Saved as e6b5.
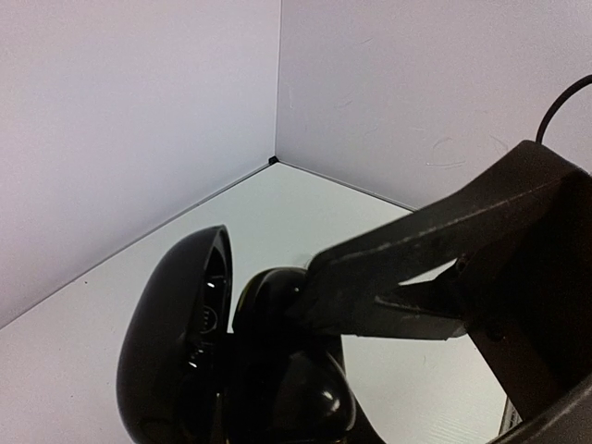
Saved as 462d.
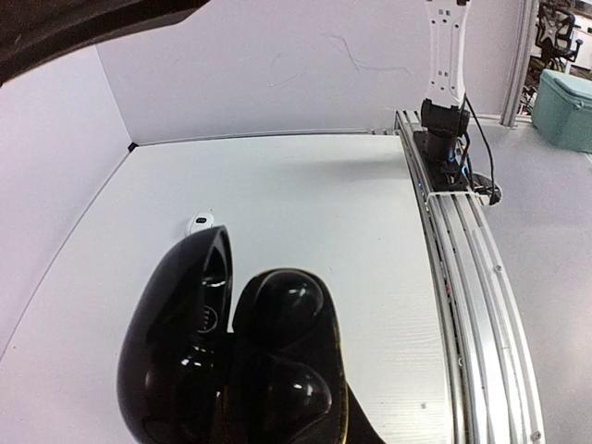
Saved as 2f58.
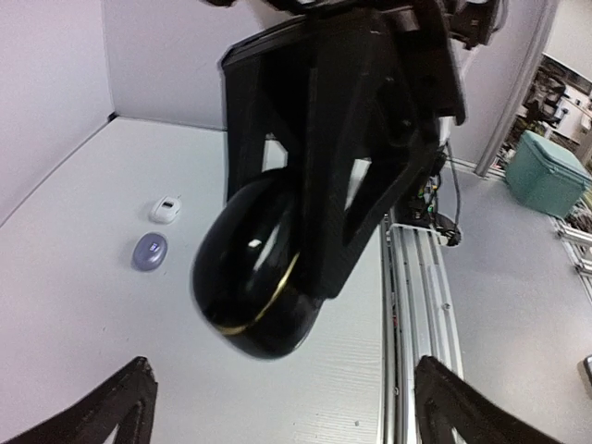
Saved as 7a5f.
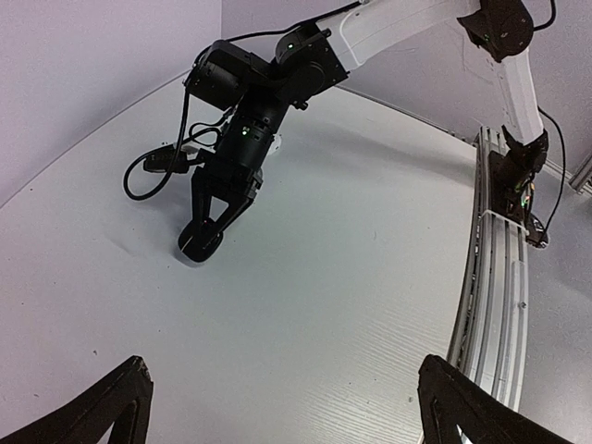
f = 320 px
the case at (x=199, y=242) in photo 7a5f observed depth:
14.1 inches
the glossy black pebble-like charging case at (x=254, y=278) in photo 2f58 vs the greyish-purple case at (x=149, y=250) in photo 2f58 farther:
the greyish-purple case
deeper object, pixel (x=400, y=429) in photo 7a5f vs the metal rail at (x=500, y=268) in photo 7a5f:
the metal rail at (x=500, y=268) in photo 7a5f
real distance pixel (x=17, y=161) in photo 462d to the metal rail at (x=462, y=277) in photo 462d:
32.0 inches
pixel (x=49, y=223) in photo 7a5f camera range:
15.3 inches
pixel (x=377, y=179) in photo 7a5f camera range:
20.1 inches
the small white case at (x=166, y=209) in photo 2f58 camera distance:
19.9 inches
